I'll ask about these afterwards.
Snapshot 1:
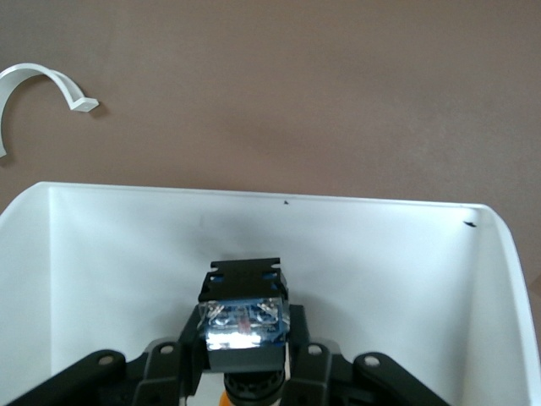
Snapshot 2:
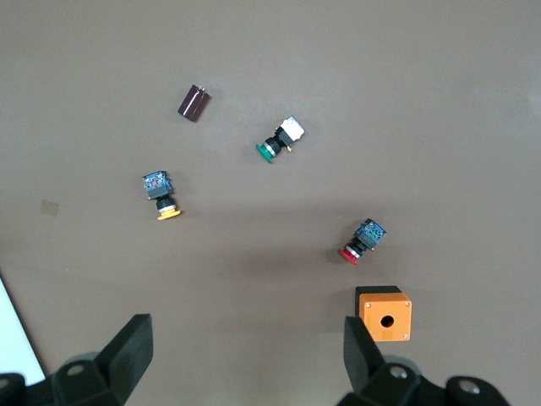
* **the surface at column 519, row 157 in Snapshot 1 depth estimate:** 33.2 cm.
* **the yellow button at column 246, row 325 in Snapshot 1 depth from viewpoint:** 13.2 cm.
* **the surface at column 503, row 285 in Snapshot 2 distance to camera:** 58.4 cm.
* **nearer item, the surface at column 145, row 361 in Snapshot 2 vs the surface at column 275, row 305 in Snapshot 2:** The surface at column 145, row 361 in Snapshot 2.
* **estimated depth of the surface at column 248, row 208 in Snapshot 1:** 15.7 cm.
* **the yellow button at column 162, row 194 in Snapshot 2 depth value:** 53.6 cm.
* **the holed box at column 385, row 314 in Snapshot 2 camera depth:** 53.3 cm.
